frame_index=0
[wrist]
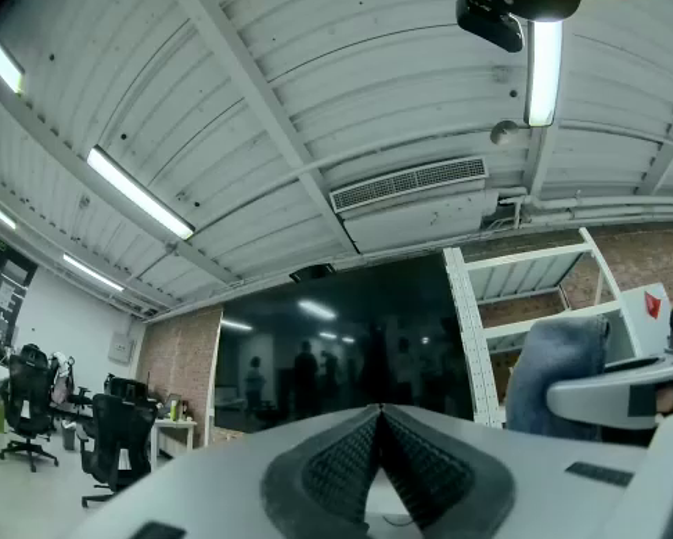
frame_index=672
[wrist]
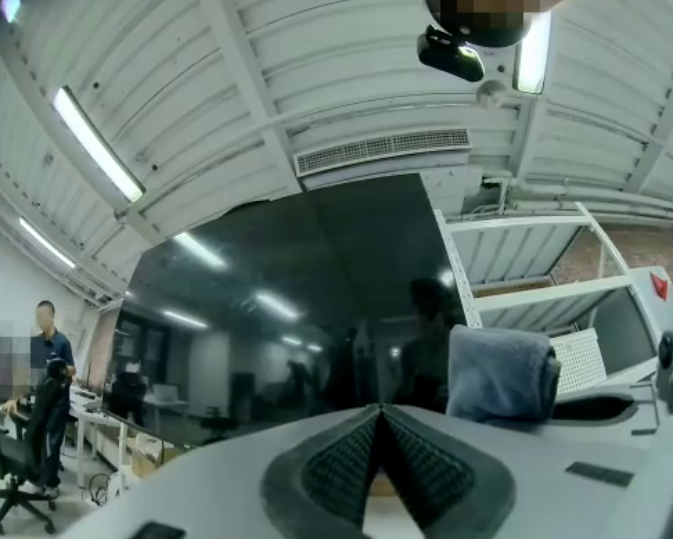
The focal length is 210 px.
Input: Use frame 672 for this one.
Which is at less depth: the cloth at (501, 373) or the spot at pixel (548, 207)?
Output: cloth at (501, 373)
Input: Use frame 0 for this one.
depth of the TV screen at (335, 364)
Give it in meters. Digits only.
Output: 0.77
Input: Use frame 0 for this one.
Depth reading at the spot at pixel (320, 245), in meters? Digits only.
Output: 2.69
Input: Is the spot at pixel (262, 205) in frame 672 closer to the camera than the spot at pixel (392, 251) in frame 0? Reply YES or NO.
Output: YES
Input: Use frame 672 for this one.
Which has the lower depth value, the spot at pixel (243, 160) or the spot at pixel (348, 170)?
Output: spot at pixel (348, 170)
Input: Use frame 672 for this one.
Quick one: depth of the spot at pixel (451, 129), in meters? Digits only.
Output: 1.22
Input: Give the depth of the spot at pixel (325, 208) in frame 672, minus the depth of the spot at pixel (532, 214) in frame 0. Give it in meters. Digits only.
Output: -0.83
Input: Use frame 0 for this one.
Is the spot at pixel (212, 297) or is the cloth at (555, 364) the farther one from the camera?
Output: spot at pixel (212, 297)
